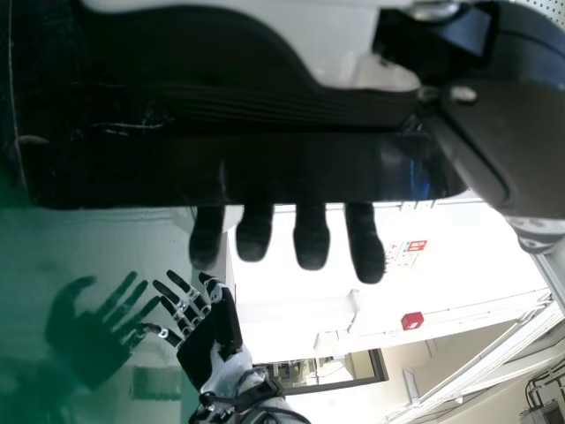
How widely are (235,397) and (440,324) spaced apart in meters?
1.487

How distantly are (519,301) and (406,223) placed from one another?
1073 millimetres

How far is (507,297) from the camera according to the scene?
154.3 centimetres

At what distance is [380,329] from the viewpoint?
4.774 feet

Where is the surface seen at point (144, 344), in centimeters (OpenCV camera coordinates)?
(-17.3, 16.8, 36.6)

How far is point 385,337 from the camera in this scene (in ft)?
4.983

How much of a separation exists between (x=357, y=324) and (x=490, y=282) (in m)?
0.656

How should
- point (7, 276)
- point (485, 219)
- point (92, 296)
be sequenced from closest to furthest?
point (7, 276), point (92, 296), point (485, 219)

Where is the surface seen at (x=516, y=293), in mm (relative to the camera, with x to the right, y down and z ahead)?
(1167, 475, 1532)

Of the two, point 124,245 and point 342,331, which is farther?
point 342,331

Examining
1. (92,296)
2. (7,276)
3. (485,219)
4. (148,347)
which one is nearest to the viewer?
(7,276)

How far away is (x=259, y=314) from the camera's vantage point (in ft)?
4.278

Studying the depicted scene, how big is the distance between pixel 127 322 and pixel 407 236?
987mm

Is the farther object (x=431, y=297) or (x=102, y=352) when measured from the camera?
(x=431, y=297)

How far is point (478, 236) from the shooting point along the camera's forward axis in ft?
3.847

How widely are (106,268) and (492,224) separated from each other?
48.63 inches

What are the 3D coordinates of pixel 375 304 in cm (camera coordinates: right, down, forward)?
(34.7, 42.1, 136.8)

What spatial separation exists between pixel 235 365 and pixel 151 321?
130 mm

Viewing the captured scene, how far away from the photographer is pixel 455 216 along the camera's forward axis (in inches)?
42.52

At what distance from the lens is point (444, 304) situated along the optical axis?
146.9 cm

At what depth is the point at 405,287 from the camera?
1351mm

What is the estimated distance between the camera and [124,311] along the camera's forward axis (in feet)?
1.032

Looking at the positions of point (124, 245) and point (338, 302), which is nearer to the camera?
point (124, 245)
